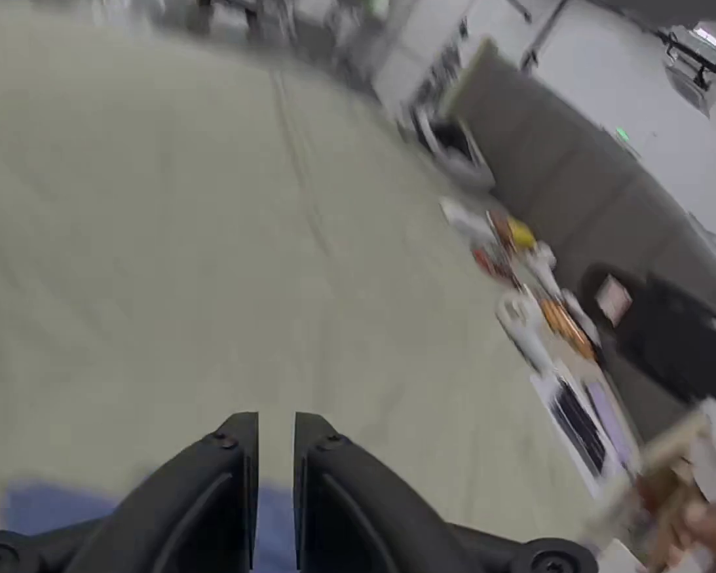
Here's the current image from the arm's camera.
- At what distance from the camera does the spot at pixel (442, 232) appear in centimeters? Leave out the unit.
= 67.7
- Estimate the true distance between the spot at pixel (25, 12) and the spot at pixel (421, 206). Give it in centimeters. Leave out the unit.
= 100.6
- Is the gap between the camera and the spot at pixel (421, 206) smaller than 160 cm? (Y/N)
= Y
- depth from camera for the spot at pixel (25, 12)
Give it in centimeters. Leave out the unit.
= 44.0
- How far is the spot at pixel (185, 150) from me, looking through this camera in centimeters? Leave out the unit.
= 42.2
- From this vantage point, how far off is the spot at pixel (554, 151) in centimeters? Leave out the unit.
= 85.4
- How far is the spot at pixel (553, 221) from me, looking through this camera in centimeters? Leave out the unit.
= 86.4
